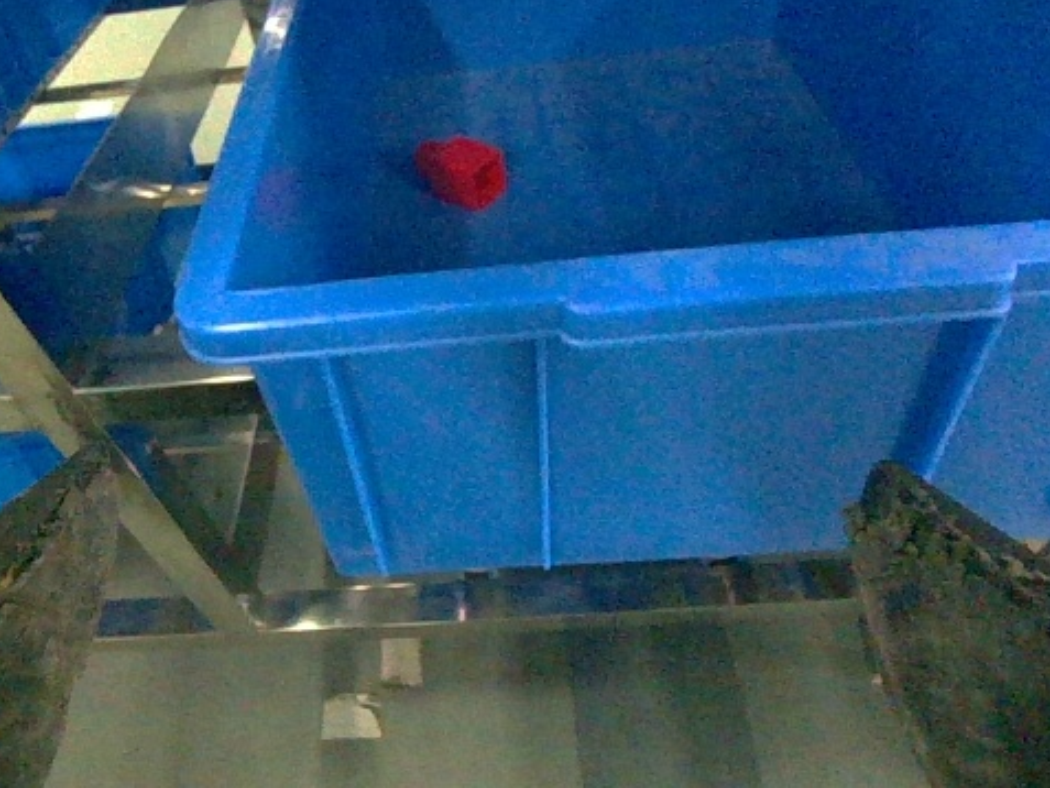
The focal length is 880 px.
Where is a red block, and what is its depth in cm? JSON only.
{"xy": [461, 168], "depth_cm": 55.9}
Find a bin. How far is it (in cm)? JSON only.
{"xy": [610, 318], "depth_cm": 24.1}
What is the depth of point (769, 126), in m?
0.611
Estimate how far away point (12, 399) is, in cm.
50.9
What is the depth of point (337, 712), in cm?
103.4
